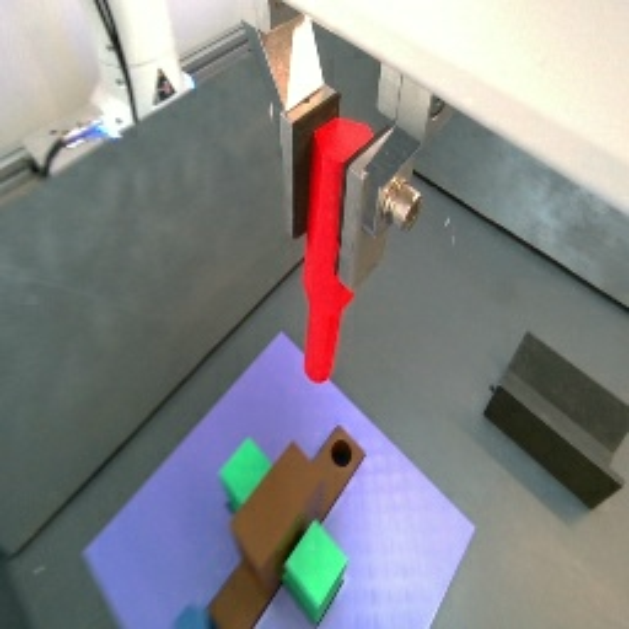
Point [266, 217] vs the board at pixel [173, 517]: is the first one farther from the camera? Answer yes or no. yes
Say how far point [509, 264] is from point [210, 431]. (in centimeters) 44.2
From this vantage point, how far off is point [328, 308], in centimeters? 16.4
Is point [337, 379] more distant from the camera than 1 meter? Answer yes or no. no
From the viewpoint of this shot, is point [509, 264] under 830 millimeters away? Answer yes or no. yes
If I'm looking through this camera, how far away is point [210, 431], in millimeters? 360
